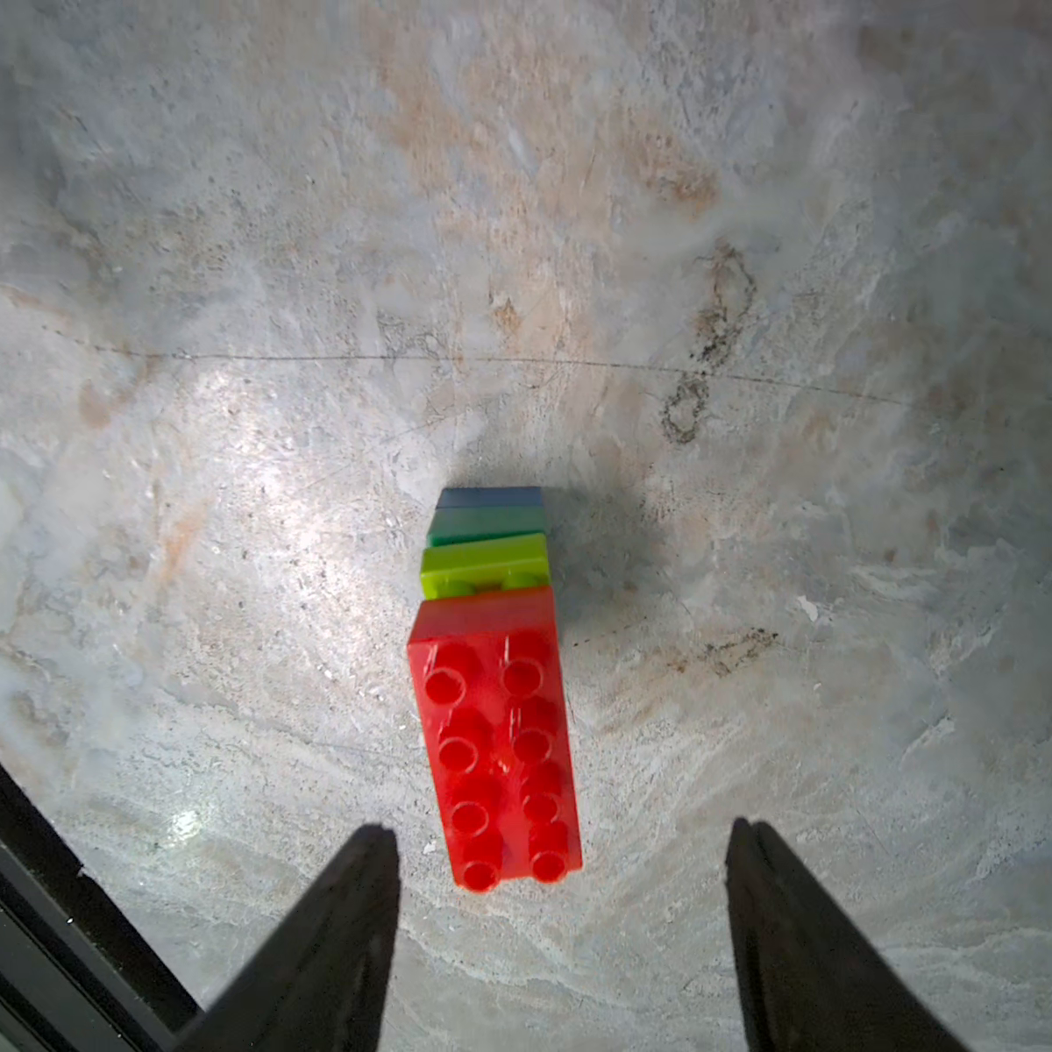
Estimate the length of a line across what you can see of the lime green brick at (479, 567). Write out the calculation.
Physical span ≈ 3.1 cm
Endpoints: (421, 575), (547, 558)
Apparent span = √((547 − 421)² + (575 − 558)²) = 127 px
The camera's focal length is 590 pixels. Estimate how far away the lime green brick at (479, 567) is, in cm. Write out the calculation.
Depth = focal length × physical span / apparent span = 590 × 3.1 / 127 = 14.4 cm
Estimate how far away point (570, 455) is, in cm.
19.0
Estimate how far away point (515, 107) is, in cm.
15.5
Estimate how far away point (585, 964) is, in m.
0.273
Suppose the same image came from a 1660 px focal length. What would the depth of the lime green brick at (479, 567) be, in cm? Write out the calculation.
Depth = focal length × physical span / apparent span = 1660 × 3.1 / 127 = 40.5 cm
